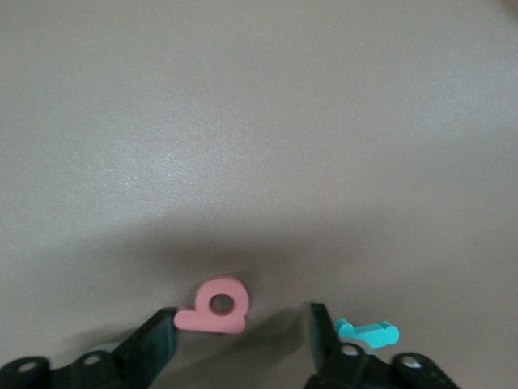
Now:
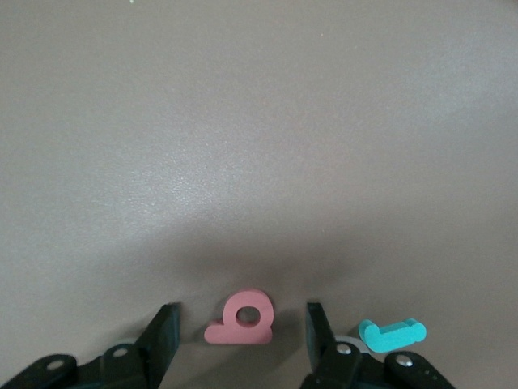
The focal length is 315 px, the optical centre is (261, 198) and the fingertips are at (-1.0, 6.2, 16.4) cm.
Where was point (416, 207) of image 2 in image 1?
[402, 211]
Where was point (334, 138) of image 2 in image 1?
[330, 133]
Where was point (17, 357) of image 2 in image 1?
out of view
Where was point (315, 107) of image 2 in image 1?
[314, 98]
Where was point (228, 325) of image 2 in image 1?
[200, 311]
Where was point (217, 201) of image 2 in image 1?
[204, 182]
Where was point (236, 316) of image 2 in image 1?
[210, 303]
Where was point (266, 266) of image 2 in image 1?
[247, 255]
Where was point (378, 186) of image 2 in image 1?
[368, 186]
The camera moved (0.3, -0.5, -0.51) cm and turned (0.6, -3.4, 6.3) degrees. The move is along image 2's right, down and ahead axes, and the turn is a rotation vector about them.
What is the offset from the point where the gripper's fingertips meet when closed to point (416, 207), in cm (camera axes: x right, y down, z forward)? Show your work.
In image 1: (402, 211)
Lens distortion: small
Without the rotation = (402, 211) rotated by (-0.6, 3.4, -6.3) degrees = (426, 198)
Disparity in x = 426 - 416 = 10 px
Pixels from centre = 426 - 261 = 165 px
Depth = (focal length * move right - pixels from centre * move ahead) / disparity = (315 * 0.3 - 165 * (-0.51)) / 10 = (94.5 - (-84.15)) / 10 = 178.65 / 10 = 17.9 cm
Right of the camera = (x - centre x) * depth / focal length = (416 - 261) * 17.9 / 315 = 8.8 cm
Down from the camera = (y - centre y) * depth / focal length = (207 - 198) * 17.9 / 315 = 0.5 cm
From the fingertips = (right, down, depth) - fingertips = (8.8, 0.5, 17.9) - (-1.0, 6.2, 16.4) = (9.8, -5.7, 1.5) cm
Between the fingers? no
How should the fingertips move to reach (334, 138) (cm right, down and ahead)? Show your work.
In image 1: (330, 133)
Lens distortion: small
Without the rotation = (330, 133) rotated by (-0.6, 3.4, -6.3) degrees = (342, 127)
Disparity in y = 127 - 138 = -11 px
Pixels from centre = 127 - 198 = -71 px
Depth = (focal length * move down - pixels from centre * move ahead) / disparity = (315 * (-0.5) - (-71) * (-0.51)) / (-11) = (-157.5 - 36.21) / (-11) = -193.71 / (-11) = 17.6 cm
Right of the camera = (x - centre x) * depth / focal length = (334 - 261) * 17.6 / 315 = 4.1 cm
Down from the camera = (y - centre y) * depth / focal length = (138 - 198) * 17.6 / 315 = -3.4 cm
From the fingertips = (right, down, depth) - fingertips = (4.1, -3.4, 17.6) - (-1.0, 6.2, 16.4) = (5.1, -9.6, 1.2) cm
Between the fingers? no
